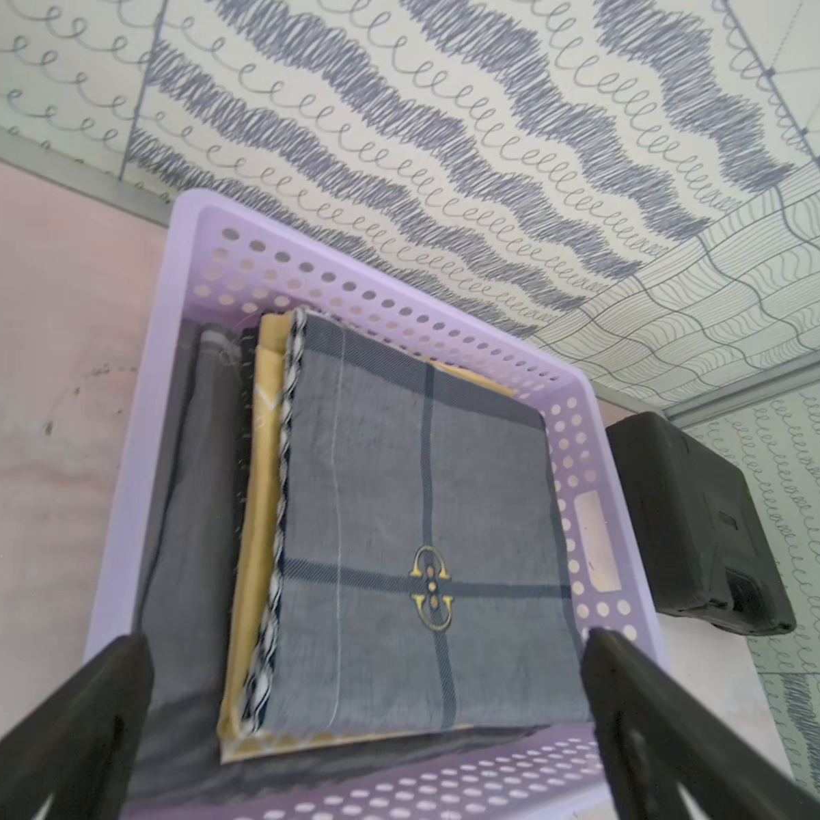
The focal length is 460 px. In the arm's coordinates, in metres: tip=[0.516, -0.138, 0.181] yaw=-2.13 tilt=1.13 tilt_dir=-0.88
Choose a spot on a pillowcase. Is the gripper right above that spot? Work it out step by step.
Pillowcase: at (416, 531)
Where the gripper would land: (190, 686)
Gap right in the image ≈ 0.096 m
Gap up in the image ≈ 0.067 m
Image right, in the arm's axes = (cos(yaw), sin(yaw)) = (cos(-2.13), sin(-2.13)) = (-0.531, -0.848)
Image up, in the arm's axes = (-sin(yaw), cos(yaw)) = (0.848, -0.531)
Move = gap right × image right + gap up × image up = 0.096 × (-0.531, -0.848) + 0.067 × (0.848, -0.531) = (0.006, -0.117) m
Goal = tip + move = (0.516, -0.138) + (0.006, -0.117) = (0.522, -0.255) m
Length of the move = √(0.006² + (-0.117)²) = 0.117 m
Lined up (within 0.02 m)? 0.117 ≥ 0.02, so no
